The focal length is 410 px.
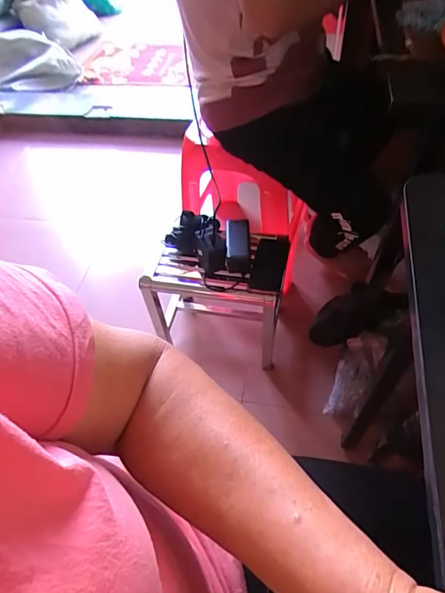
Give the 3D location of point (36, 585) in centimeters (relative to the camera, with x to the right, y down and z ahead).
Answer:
(-6.8, 10.5, 14.8)

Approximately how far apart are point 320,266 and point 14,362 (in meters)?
1.241

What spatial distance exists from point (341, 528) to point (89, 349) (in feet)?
0.536

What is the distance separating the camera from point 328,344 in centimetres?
102.7

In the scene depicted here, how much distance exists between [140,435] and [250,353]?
0.873 metres

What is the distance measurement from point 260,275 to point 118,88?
5.067 ft

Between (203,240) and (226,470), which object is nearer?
(226,470)

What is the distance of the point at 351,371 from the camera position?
38.69 inches

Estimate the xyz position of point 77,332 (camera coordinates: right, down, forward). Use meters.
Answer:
(-0.085, 0.021, 0.237)

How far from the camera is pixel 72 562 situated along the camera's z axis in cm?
16.0

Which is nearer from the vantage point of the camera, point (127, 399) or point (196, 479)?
point (196, 479)

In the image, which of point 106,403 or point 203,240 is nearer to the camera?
point 106,403

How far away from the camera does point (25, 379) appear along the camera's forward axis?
7.52 inches

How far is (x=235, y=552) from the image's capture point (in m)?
0.237

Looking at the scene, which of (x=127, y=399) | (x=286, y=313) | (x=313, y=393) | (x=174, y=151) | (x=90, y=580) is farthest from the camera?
(x=174, y=151)

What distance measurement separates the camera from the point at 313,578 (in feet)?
0.614

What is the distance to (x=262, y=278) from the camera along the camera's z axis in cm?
106.3

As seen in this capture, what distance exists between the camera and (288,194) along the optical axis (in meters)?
1.050

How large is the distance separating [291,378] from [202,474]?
87.0 centimetres

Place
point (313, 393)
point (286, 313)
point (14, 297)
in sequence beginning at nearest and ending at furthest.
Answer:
point (14, 297) < point (313, 393) < point (286, 313)

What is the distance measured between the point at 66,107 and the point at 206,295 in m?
1.593

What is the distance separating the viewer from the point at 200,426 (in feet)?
0.837

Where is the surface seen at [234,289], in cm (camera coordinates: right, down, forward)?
(2.6, -1.7, 89.8)
